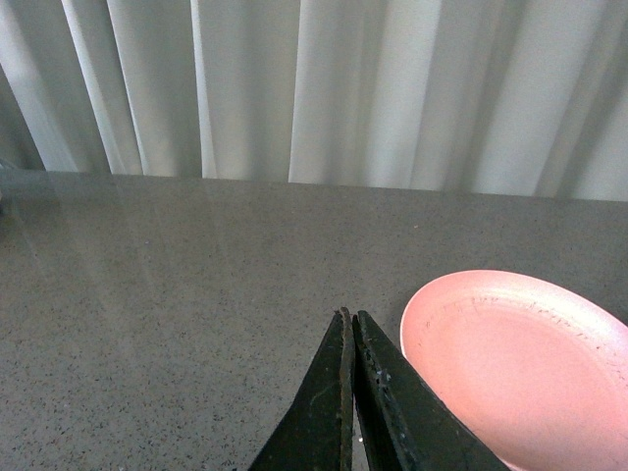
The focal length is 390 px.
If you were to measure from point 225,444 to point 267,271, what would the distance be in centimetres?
21.8

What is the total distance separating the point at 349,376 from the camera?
2.93 inches

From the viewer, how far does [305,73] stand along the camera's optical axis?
22.43 inches

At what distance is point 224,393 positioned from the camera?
33.4cm

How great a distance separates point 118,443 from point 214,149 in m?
0.47

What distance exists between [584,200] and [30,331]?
0.80 meters

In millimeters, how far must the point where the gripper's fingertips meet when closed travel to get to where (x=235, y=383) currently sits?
274

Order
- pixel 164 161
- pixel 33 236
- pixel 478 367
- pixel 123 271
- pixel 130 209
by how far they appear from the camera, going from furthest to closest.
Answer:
pixel 164 161 > pixel 130 209 > pixel 33 236 > pixel 123 271 > pixel 478 367

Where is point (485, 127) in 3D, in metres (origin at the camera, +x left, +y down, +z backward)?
(-0.270, -0.179, -0.611)

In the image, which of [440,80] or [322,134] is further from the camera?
[322,134]

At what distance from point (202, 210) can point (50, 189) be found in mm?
293

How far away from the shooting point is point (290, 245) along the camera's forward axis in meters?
0.53

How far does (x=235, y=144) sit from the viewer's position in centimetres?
65.0

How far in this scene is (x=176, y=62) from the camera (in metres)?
0.60

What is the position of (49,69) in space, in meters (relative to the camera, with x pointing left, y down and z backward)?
(0.419, -0.274, -0.617)

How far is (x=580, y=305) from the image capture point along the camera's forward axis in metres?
0.40

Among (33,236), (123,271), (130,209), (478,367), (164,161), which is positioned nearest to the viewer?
(478,367)

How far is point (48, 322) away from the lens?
15.96 inches

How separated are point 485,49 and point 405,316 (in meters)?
0.41

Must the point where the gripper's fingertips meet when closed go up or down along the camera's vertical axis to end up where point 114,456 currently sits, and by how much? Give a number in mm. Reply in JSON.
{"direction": "down", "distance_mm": 139}

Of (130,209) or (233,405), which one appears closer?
(233,405)

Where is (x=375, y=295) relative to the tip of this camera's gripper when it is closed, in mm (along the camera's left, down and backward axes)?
(-61, 40, -338)

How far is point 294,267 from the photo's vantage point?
48.7 centimetres

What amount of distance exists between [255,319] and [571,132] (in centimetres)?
55.8

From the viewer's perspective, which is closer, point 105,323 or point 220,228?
point 105,323

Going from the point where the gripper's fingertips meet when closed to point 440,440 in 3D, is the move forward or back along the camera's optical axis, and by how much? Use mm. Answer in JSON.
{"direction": "back", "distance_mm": 42}

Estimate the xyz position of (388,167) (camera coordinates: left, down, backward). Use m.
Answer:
(-0.125, -0.124, -0.654)
